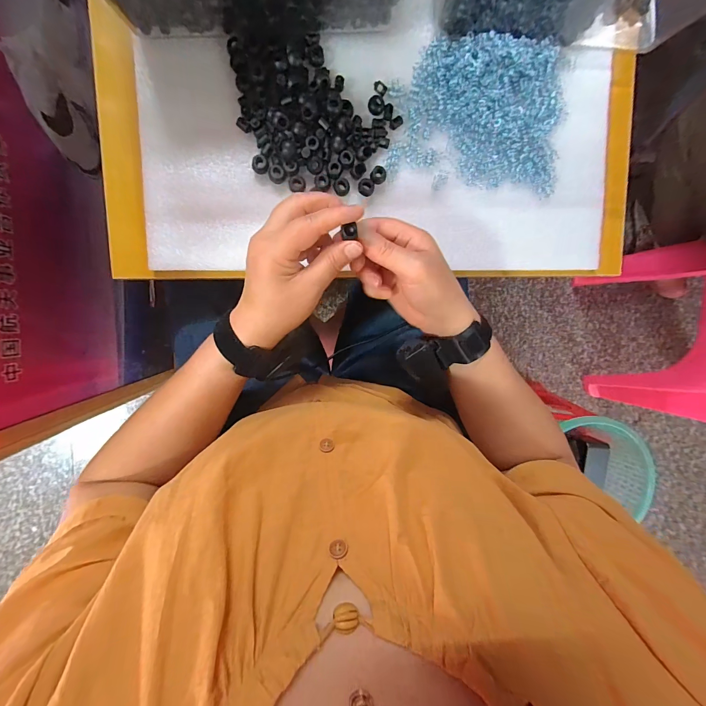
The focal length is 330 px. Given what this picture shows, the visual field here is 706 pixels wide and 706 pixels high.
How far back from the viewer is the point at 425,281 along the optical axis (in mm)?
297

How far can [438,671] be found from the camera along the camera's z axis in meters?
0.168

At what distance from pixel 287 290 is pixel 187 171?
19.5 centimetres

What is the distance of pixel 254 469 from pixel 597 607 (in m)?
0.235

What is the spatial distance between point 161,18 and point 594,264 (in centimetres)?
51.6

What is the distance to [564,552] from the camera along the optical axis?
0.744 feet

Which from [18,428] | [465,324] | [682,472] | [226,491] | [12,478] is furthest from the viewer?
[682,472]

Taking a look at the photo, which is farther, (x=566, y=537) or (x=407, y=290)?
(x=407, y=290)

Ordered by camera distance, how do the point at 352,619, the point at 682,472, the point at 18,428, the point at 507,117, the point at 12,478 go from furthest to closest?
the point at 682,472
the point at 12,478
the point at 18,428
the point at 507,117
the point at 352,619

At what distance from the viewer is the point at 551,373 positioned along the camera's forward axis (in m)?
0.920

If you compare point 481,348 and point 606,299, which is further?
point 606,299

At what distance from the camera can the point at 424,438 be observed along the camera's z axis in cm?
27.9

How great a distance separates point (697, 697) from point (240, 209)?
47.7 centimetres

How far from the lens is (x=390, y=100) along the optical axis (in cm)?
35.4

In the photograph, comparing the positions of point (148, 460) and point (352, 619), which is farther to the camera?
point (148, 460)

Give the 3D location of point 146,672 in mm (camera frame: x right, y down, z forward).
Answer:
(-96, 149, 154)

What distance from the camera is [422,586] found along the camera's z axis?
0.199 metres

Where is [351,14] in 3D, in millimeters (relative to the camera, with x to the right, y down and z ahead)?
(-2, -319, 311)

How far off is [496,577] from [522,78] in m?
0.462

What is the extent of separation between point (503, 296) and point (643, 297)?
1.283ft

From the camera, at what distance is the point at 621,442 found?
582 mm

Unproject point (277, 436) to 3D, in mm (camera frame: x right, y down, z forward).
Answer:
(-63, 70, 276)

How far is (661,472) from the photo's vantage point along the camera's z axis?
3.261 feet
